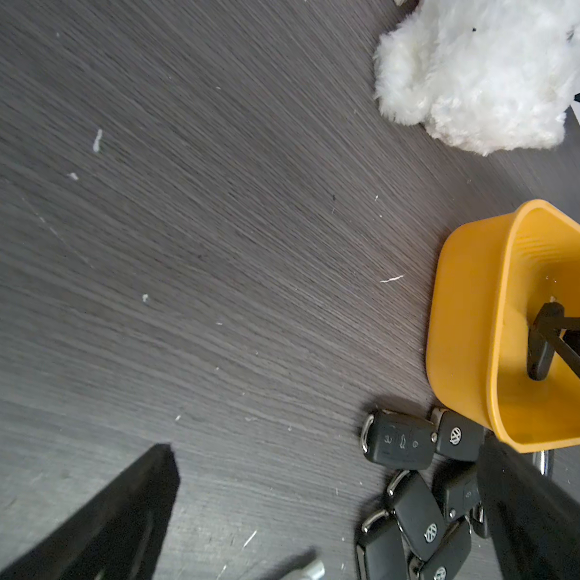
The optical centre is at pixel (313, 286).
### What are the camera-frame x, y, z coordinates of the black car key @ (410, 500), in cm? The axes are x right, y down, z forward.
(6.3, 14.8, 23.3)

